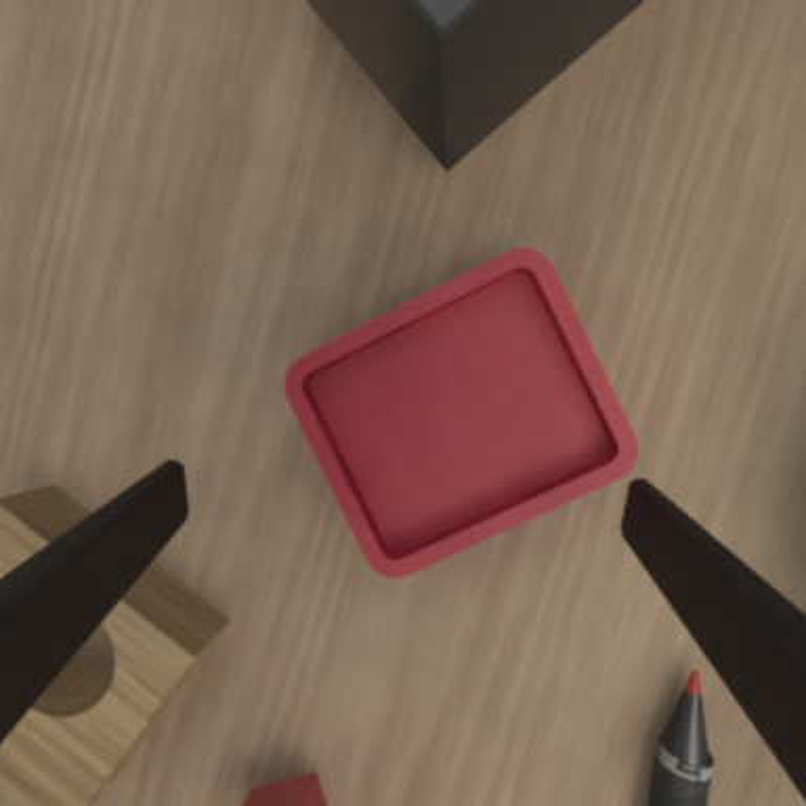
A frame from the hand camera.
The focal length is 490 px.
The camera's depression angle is 83°.
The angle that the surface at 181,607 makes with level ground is 90°.
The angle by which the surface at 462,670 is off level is 0°.
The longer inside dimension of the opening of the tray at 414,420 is 6.6cm.
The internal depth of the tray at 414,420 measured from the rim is 0.8cm.
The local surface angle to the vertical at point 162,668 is 90°.
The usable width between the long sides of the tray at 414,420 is 5.4cm.
